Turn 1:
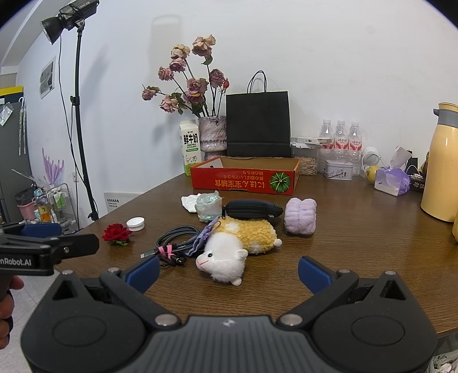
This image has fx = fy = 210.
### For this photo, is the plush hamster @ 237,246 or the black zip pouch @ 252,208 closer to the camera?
The plush hamster

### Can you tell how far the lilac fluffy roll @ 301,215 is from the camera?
356 millimeters

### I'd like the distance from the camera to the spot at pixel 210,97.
884 millimeters

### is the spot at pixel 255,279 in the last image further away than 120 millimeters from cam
Yes

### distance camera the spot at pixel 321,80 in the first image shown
715 millimeters

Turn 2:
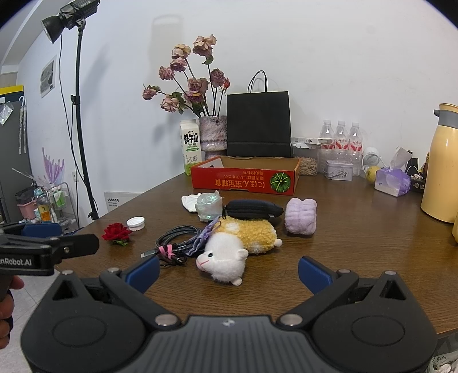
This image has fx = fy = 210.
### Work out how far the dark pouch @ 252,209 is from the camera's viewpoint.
323 millimeters

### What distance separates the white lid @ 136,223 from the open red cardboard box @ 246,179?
328 millimeters

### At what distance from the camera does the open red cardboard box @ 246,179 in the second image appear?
607 millimeters

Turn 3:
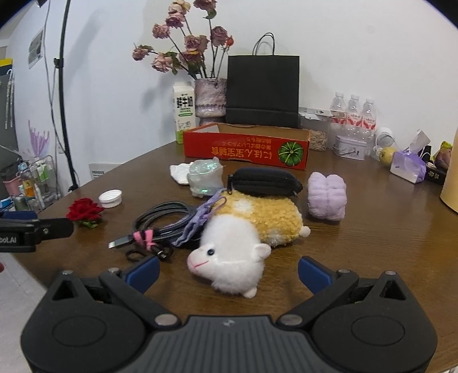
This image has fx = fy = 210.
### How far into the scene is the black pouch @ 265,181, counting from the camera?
218 millimeters

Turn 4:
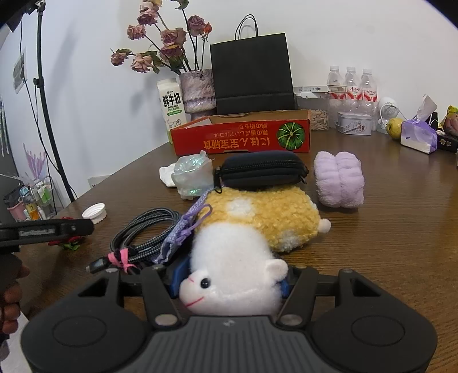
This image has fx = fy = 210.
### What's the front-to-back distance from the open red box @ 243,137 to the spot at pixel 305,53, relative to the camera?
128 millimeters

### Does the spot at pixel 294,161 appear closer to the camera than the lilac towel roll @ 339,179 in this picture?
Yes

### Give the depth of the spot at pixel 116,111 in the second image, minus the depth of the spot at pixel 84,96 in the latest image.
214 millimeters

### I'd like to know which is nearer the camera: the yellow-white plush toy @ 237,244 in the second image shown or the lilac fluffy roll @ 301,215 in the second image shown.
The yellow-white plush toy

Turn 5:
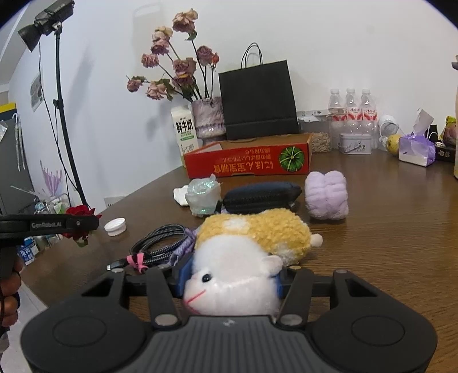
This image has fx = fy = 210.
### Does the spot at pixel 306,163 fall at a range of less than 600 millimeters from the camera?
Yes

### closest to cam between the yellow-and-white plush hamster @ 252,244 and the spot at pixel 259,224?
The yellow-and-white plush hamster @ 252,244

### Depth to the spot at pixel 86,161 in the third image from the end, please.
1162 millimeters

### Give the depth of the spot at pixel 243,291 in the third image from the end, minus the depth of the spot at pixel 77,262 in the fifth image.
-99 millimeters

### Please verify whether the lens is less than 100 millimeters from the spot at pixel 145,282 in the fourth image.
Yes

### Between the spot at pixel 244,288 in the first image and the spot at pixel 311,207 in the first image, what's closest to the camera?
The spot at pixel 244,288 in the first image

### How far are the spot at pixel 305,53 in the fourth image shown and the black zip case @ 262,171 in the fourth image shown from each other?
688 millimeters

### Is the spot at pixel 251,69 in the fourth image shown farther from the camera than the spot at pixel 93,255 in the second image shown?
Yes

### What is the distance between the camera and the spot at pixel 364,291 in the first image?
74 millimeters

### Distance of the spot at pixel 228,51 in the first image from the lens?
780 millimeters

